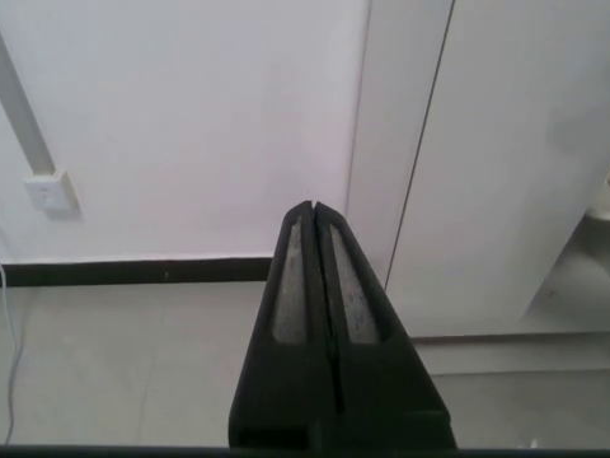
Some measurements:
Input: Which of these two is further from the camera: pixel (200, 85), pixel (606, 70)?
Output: Pixel (200, 85)
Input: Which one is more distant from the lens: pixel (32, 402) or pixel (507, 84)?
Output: Pixel (32, 402)
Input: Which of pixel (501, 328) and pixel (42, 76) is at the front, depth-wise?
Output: Pixel (42, 76)
